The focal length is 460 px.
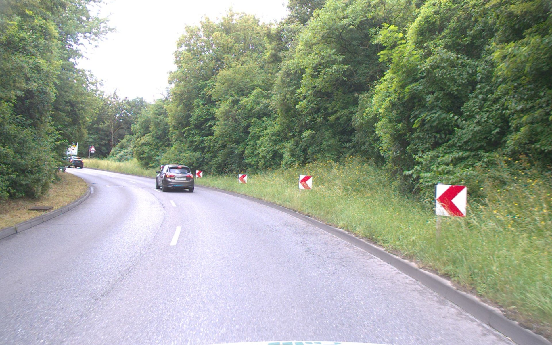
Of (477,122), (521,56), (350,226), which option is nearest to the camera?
(521,56)

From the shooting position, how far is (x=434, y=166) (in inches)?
471

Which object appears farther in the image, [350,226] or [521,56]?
[350,226]

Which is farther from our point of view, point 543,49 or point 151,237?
point 151,237

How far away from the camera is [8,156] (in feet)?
40.3

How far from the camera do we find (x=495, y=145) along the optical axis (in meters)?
11.6

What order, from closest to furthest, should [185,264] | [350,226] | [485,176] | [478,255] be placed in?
[478,255] < [185,264] < [485,176] < [350,226]

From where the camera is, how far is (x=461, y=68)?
12284 mm

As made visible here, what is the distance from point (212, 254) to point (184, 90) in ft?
118

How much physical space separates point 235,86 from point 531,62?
27.5 m

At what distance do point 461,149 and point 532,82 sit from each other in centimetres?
238

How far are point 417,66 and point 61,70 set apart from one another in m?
13.7

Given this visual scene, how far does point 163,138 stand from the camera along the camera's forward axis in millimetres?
54548

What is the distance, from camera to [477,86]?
11684 mm

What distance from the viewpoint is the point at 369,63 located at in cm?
2090

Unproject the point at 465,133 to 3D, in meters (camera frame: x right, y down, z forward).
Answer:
(4.79, -0.89, 12.01)

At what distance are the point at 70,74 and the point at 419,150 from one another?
15228mm

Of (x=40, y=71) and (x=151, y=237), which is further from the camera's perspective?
(x=40, y=71)

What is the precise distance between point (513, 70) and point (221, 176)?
26.0m

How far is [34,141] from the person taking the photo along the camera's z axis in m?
16.9

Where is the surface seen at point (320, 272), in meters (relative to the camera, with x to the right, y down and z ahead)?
(0.60, 1.48, 7.00)

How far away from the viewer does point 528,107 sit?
35.9 feet

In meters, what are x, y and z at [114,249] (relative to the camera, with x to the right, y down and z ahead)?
(-3.19, 1.46, 8.93)
